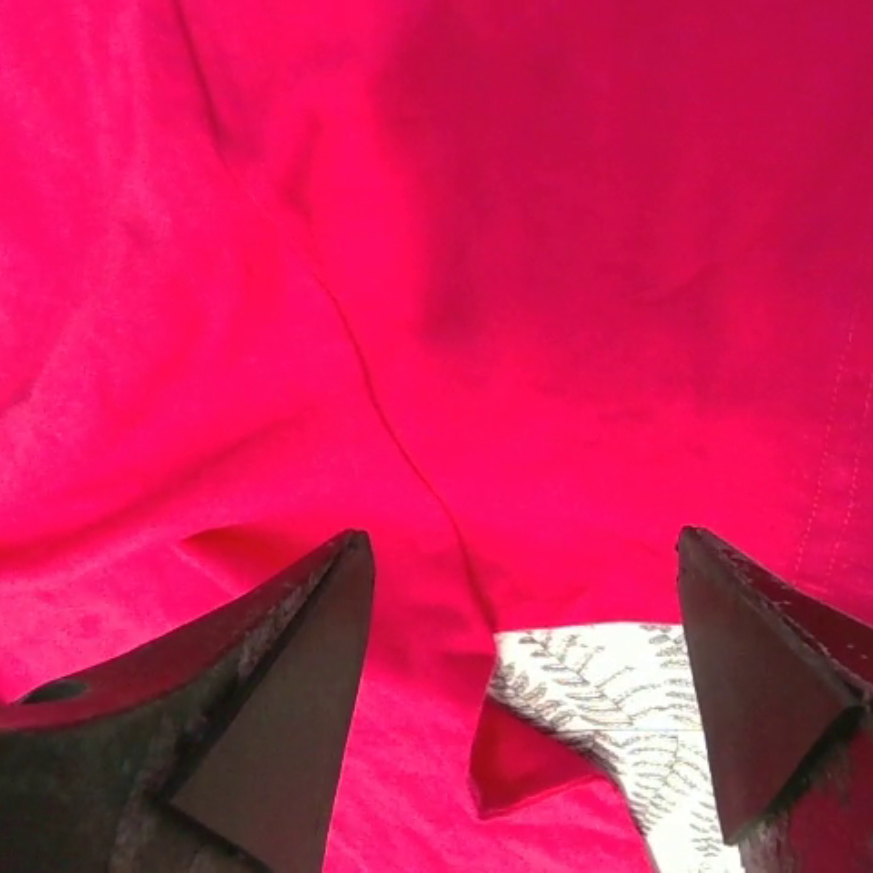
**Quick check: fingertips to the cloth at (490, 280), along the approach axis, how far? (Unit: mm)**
59

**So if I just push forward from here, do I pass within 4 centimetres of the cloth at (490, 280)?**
Yes.

